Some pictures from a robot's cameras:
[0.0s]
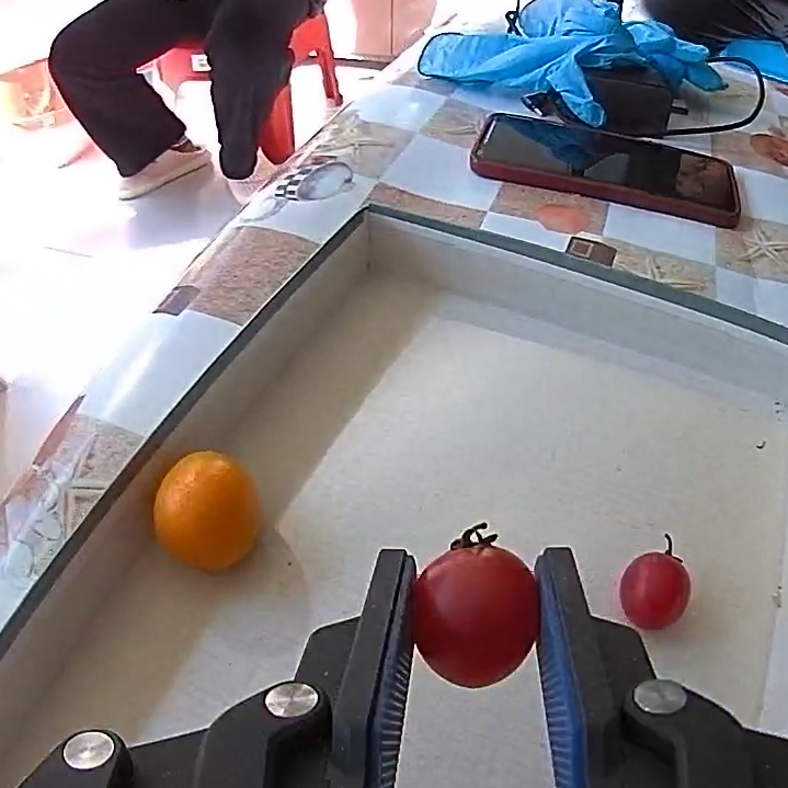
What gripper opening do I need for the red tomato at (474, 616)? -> about 2.4 centimeters
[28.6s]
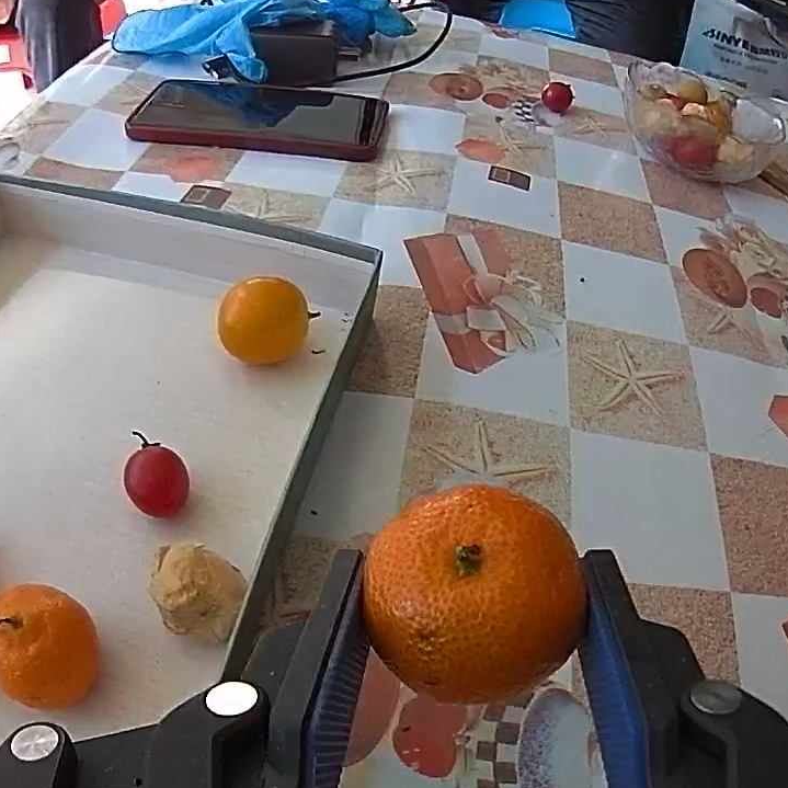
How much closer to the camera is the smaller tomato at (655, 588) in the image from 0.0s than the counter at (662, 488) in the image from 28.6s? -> 7.0 centimeters
